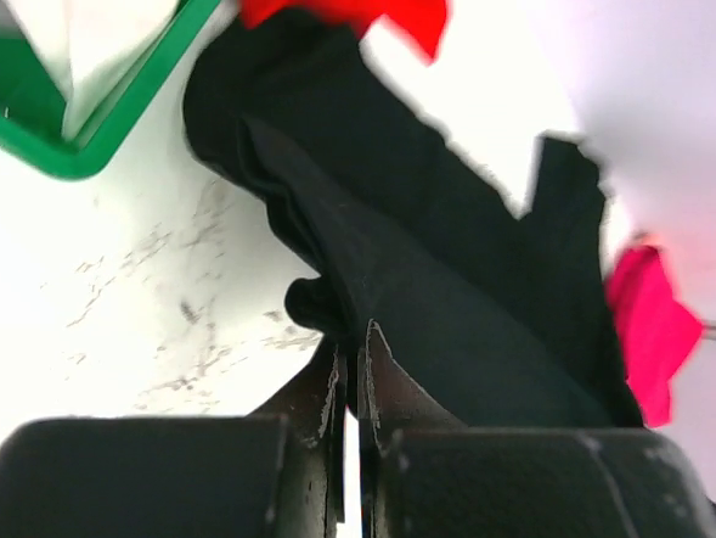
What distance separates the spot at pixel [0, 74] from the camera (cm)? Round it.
23 cm
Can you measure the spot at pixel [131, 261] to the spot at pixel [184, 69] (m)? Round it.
0.12 m
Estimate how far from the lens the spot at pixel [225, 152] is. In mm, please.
295 mm
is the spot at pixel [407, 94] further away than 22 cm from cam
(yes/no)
Yes
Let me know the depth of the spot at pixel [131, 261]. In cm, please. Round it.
29 cm
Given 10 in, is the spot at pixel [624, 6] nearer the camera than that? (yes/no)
No
